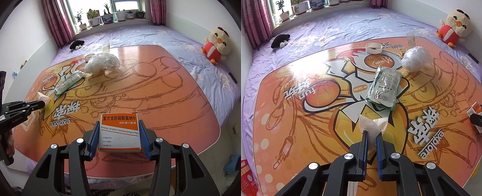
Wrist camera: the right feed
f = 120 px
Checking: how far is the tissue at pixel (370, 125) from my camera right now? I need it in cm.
12.0 cm
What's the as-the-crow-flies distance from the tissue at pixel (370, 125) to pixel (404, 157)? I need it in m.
0.056 m
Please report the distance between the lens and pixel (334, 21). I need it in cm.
111.3 cm
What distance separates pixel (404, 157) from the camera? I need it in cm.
6.9 cm
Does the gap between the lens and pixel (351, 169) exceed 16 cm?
nope
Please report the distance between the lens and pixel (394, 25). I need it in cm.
105.5 cm
